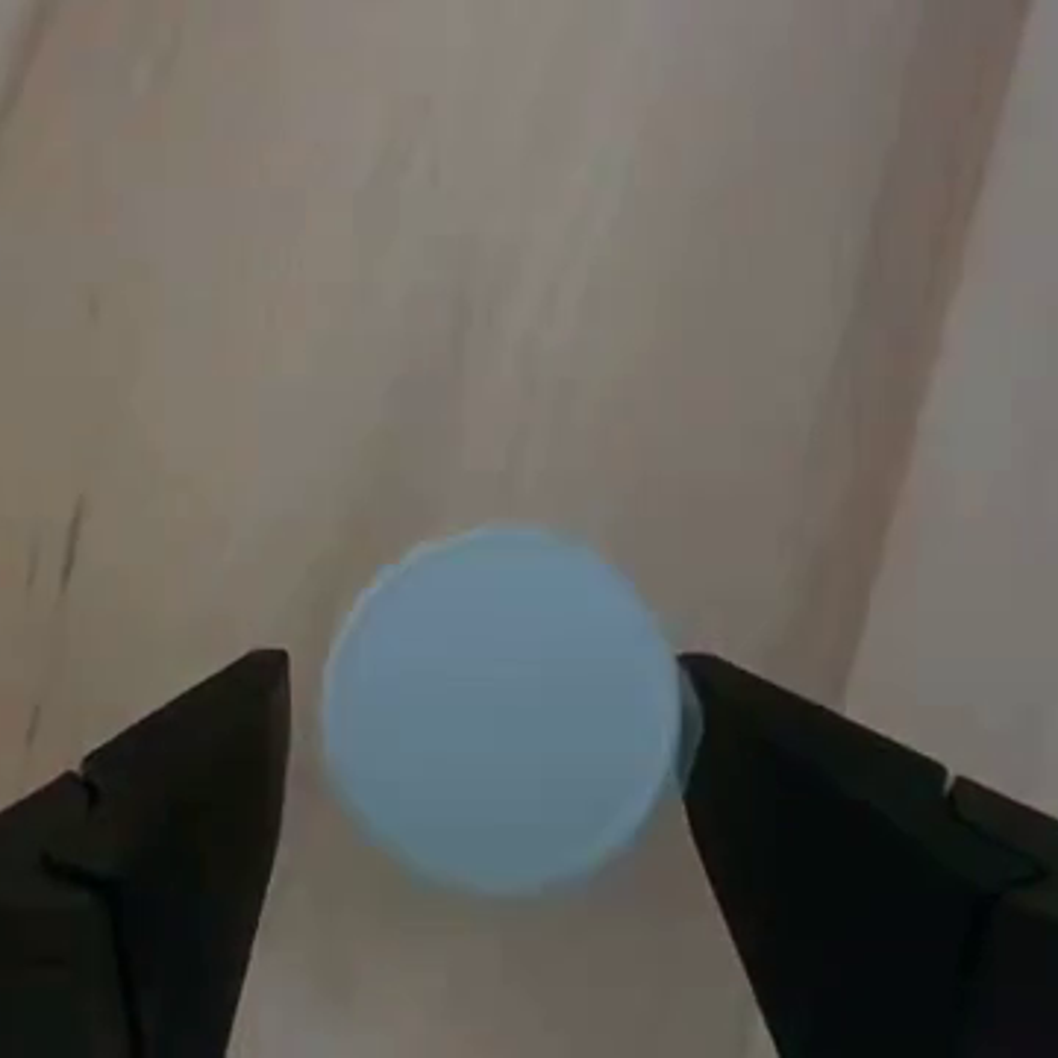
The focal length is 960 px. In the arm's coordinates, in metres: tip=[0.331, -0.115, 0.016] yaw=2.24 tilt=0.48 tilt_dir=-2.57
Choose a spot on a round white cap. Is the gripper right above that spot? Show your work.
Round white cap: at (506, 706)
Going straight down, the gripper lands at: (494, 704)
Offset right in the image ≈ -0.004 m
Offset up in the image ≈ 0.002 m
Image right, in the arm's axes = (cos(yaw), sin(yaw)) = (cos(2.24), sin(2.24)) = (-0.620, 0.784)
Image up, in the arm's axes = (-sin(yaw), cos(yaw)) = (-0.784, -0.620)
Move = offset right × image right + offset up × image up = -0.004 × (-0.620, 0.784) + 0.002 × (-0.784, -0.620) = (0.001, -0.004) m
Goal = tip + move = (0.331, -0.115) + (0.001, -0.004) = (0.332, -0.119) m
Distance to move = √(0.001² + (-0.004)²) = 0.004 m
Lined up (within 0.02 m)? 0.004 < 0.02, so yes
